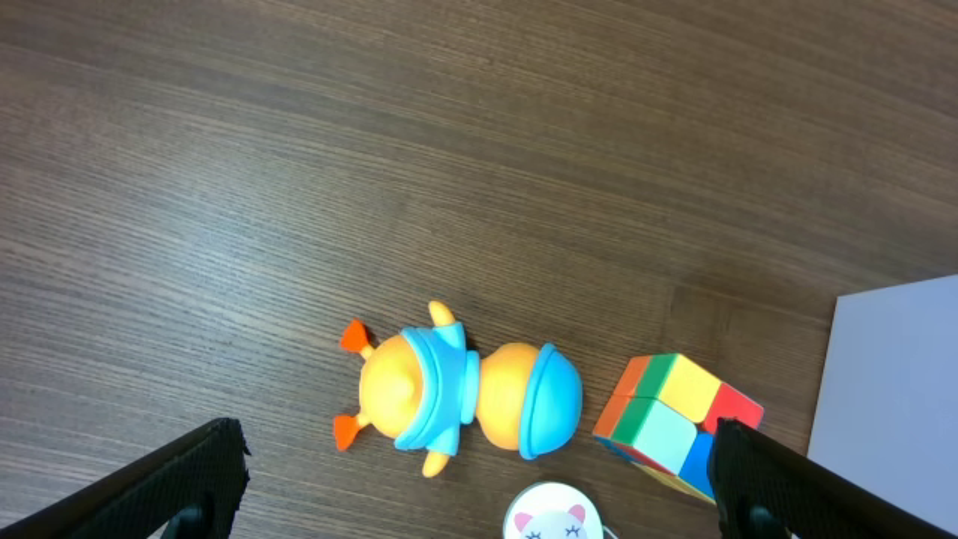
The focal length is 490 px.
The toy at (430, 390) left of the gripper?
a: Yes
b: No
a
How far is it, along the gripper's heading, from the fingertips to the toy at (430, 390)?
a: 3.1cm
b: 9.4cm
c: 5.4cm
b
